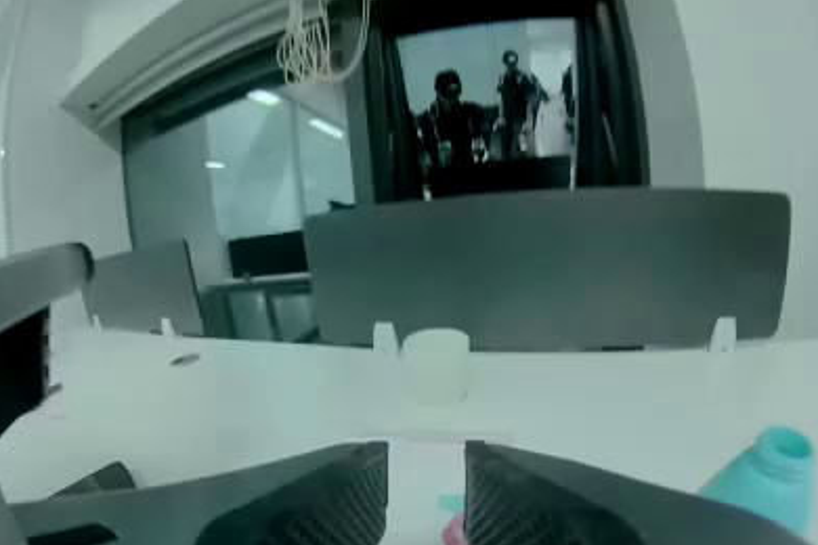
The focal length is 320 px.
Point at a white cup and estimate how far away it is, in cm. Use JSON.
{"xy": [439, 361], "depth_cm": 34.7}
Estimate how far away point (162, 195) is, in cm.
131.2
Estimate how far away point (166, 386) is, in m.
0.455
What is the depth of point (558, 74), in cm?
91.5
